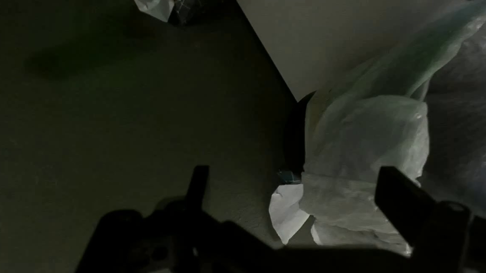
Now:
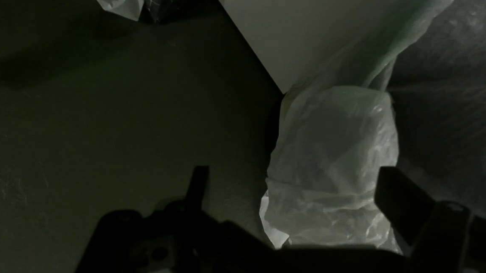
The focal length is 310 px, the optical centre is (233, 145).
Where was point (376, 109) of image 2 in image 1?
[416, 116]
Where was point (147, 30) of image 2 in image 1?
[174, 31]
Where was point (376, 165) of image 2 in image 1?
[413, 161]
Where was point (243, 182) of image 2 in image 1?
[256, 179]
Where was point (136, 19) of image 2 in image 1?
[166, 20]
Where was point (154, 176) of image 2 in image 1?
[175, 169]
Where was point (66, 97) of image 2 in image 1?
[98, 91]
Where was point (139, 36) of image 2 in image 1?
[166, 36]
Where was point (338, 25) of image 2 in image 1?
[357, 39]
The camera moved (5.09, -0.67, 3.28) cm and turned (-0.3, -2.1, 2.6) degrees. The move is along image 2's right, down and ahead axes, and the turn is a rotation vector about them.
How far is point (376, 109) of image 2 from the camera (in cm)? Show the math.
In image 1: (416, 116)
Lens distortion: small
With the camera's turn undone = (416, 116) rotated by (0.3, 2.1, -2.6) degrees = (430, 105)
Shift in x = 430 - 376 = 54 px
Pixels from centre = 430 - 233 = 197 px
Depth = (focal length * move right - pixels from centre * move ahead) / shift = (310 * 5.09 - 197 * 3.28) / 54 = (1577.9 - 646.16) / 54 = 931.74 / 54 = 17.3 cm
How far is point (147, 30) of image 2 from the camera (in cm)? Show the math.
In image 1: (174, 31)
Lens distortion: small
With the camera's turn undone = (174, 31) rotated by (0.3, 2.1, -2.6) degrees = (180, 32)
Shift in x = 180 - 147 = 33 px
Pixels from centre = 180 - 233 = -53 px
Depth = (focal length * move right - pixels from centre * move ahead) / shift = (310 * 5.09 - (-53) * 3.28) / 33 = (1577.9 - (-173.84)) / 33 = 1751.74 / 33 = 53.1 cm
